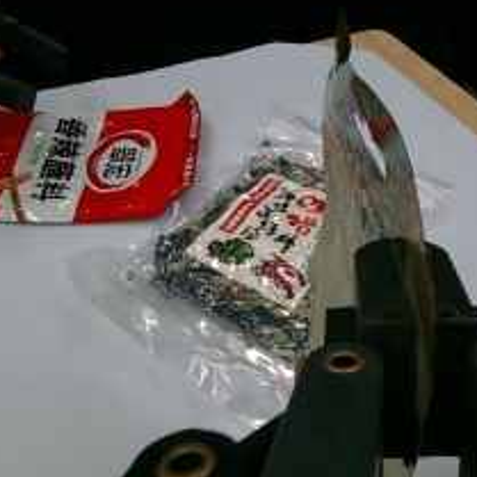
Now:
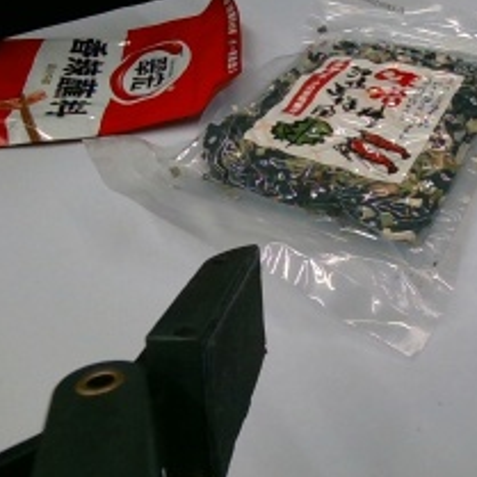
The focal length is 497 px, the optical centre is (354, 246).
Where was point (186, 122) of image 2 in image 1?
[145, 219]
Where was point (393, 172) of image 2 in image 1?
[290, 297]
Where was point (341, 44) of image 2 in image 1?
[278, 160]
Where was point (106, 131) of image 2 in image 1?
[79, 218]
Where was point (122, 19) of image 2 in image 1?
[103, 94]
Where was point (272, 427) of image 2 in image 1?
out of view
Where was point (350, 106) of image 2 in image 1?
[271, 231]
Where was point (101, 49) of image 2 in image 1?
[82, 130]
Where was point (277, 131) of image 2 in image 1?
[212, 248]
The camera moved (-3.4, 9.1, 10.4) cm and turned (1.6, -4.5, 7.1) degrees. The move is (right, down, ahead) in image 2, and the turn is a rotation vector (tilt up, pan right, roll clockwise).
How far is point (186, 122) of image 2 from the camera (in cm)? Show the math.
Same point in image 1: (145, 219)
Lens distortion: small
Corrected for the turn = (145, 219) rotated by (-1.6, 4.5, -7.1) degrees = (189, 256)
Parallax in y = 256 - 122 = 134 px
Pixels from centre = 256 - 246 = 10 px
Depth = (focal length * move down - pixels from centre * move ahead) / parallax = (497 * 9.1 - 10 * 10.4) / 134 = (4522.7 - 104) / 134 = 4418.7 / 134 = 33.0 cm
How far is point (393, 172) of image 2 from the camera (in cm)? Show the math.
Same point in image 1: (290, 297)
Lens distortion: small
Corrected for the turn = (290, 297) rotated by (-1.6, 4.5, -7.1) degrees = (337, 316)
Parallax in y = 316 - 172 = 144 px
Pixels from centre = 316 - 246 = 70 px
Depth = (focal length * move down - pixels from centre * move ahead) / parallax = (497 * 9.1 - 70 * 10.4) / 144 = (4522.7 - 728) / 144 = 3794.7 / 144 = 26.4 cm
